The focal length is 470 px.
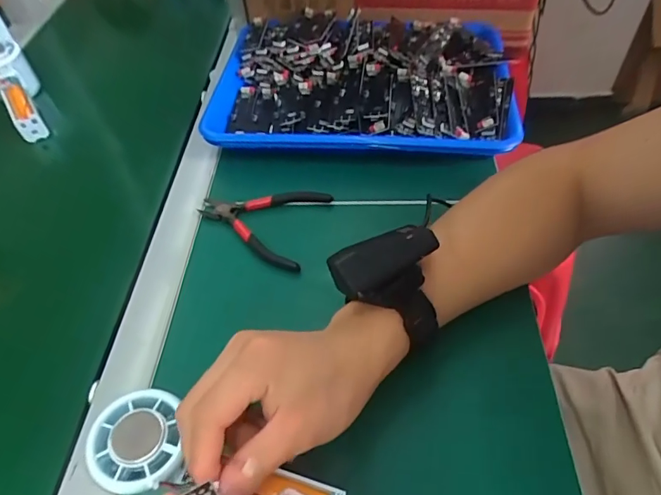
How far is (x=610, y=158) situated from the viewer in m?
0.34

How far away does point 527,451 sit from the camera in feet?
1.12

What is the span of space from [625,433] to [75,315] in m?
0.76

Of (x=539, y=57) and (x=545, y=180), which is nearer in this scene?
(x=545, y=180)

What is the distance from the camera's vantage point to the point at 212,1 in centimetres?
87.6

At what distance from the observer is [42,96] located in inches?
25.69

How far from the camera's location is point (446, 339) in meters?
0.35

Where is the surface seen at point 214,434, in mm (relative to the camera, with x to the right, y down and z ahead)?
(-59, 96, 241)

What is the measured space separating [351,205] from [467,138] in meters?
0.14

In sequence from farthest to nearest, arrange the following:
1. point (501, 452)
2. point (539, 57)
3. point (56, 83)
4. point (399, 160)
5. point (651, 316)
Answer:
1. point (539, 57)
2. point (651, 316)
3. point (56, 83)
4. point (399, 160)
5. point (501, 452)

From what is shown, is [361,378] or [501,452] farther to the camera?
[501,452]

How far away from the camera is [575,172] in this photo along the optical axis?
1.139 feet

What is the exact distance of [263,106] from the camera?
1.784ft

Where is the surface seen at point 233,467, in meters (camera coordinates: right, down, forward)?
(-0.049, 0.112, 0.239)

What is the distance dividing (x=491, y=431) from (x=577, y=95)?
167.7cm

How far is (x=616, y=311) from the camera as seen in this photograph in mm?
984

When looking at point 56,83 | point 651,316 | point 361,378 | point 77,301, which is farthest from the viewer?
point 651,316

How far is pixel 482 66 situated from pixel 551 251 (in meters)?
0.29

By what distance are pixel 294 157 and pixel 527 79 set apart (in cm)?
90.0

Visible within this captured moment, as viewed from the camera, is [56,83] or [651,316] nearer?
[56,83]

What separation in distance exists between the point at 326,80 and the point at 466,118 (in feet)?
0.57

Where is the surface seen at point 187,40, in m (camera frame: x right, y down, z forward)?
(-0.310, -0.452, 1.026)

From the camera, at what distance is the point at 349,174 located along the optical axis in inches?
19.50
